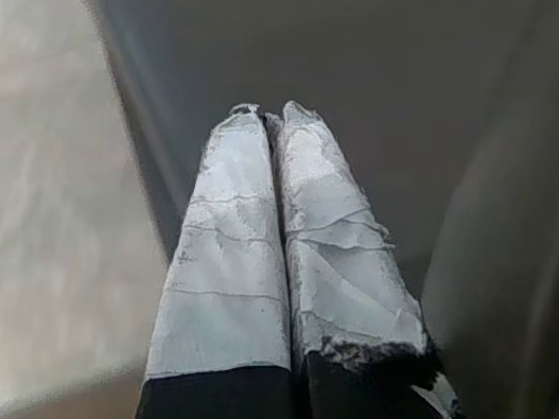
Q: distance camera pixel (383, 135)
A: 10.7 inches.
Q: What's the depth to pixel (81, 360)?
A: 33.3 inches.
Q: Please verify whether the lens is less than 17 inches from pixel (55, 414). (yes/no)
A: No.
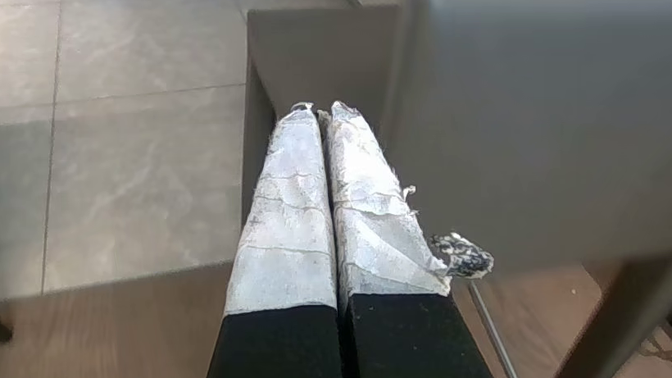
Q: distance camera pixel (65, 278)
A: 38.7 inches.
Q: What's the depth to pixel (223, 117)?
A: 54.6 inches.
Q: Please verify whether the lens is less than 16 inches from pixel (383, 12). (yes/no)
A: No.
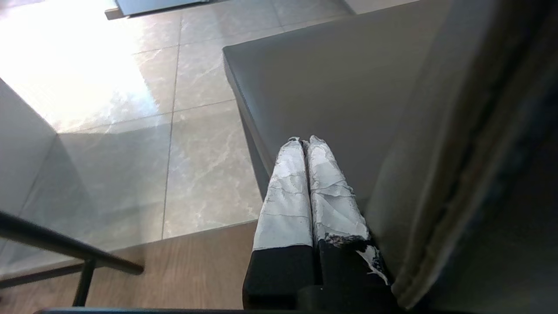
Q: distance camera pixel (62, 147)
A: 38.1 inches.
Q: What's the depth to pixel (163, 105)?
A: 41.0 inches.
Q: Please verify whether the lens is less than 10 inches from pixel (413, 30). (yes/no)
A: No.
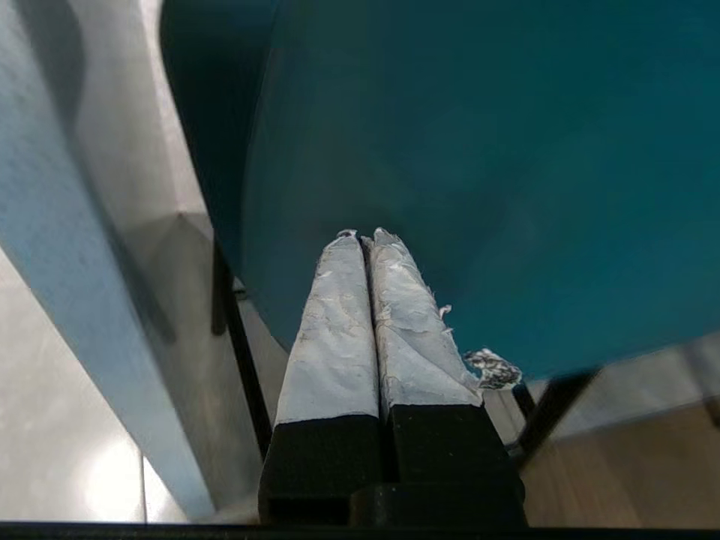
Q: distance camera pixel (16, 463)
A: 26.5 inches.
Q: What's the depth to pixel (76, 304)?
A: 9.1 inches.
Q: Please verify whether the lens is less than 65 inches from pixel (56, 350). (yes/no)
A: Yes.
